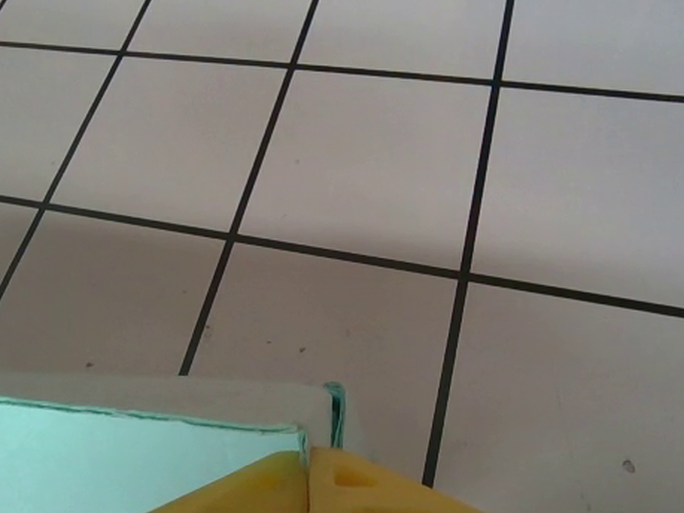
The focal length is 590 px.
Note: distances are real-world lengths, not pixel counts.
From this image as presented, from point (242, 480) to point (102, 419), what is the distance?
0.143ft

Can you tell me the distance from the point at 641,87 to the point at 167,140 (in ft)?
0.718

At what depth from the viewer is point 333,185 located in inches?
10.38

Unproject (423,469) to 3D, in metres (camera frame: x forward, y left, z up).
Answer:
(0.206, -0.028, -0.074)

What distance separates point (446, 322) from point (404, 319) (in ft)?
0.052

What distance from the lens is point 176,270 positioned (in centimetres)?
25.2

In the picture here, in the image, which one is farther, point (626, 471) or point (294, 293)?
point (294, 293)

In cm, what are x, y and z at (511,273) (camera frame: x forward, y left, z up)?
(23.6, -6.6, -0.7)

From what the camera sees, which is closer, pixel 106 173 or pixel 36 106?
pixel 106 173

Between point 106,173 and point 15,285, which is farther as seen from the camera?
point 106,173

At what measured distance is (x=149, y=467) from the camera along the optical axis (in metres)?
0.107

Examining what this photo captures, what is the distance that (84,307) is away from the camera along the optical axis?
9.78 inches

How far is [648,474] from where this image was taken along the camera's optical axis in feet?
0.652

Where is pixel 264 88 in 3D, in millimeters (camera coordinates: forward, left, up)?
(294, 39, 84)

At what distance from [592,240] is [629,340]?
4.2 centimetres

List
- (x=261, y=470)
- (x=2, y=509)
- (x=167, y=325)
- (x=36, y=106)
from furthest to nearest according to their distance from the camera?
1. (x=36, y=106)
2. (x=167, y=325)
3. (x=2, y=509)
4. (x=261, y=470)

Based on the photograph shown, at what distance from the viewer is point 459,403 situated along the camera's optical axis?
0.706 feet

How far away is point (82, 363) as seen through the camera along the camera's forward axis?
0.236 m

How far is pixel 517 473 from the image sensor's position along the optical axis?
0.665ft

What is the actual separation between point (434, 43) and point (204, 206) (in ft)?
0.453

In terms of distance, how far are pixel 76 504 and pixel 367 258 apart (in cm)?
15.7

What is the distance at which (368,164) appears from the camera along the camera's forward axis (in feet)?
0.875

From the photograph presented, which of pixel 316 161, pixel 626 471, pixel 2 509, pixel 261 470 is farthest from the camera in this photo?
pixel 316 161
